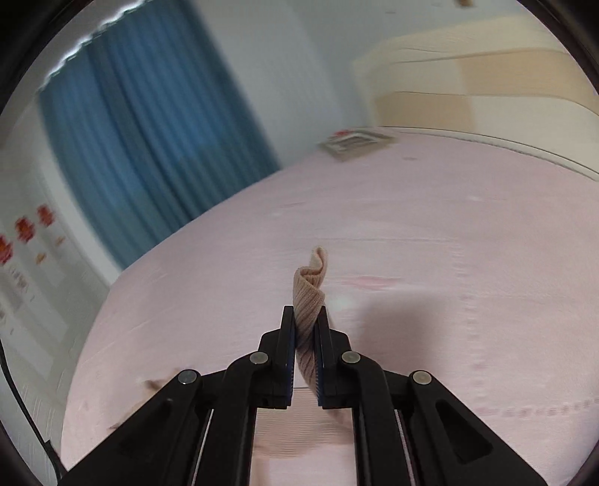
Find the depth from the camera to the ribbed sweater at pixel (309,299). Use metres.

Around 0.128 metres.

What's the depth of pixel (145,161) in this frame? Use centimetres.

Around 149.2 centimetres.

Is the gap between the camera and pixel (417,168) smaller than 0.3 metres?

No.

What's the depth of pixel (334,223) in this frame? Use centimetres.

Around 63.6 centimetres.

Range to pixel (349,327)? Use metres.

Around 0.356 metres.

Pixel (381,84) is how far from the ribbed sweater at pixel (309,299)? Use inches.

Around 59.0 inches.

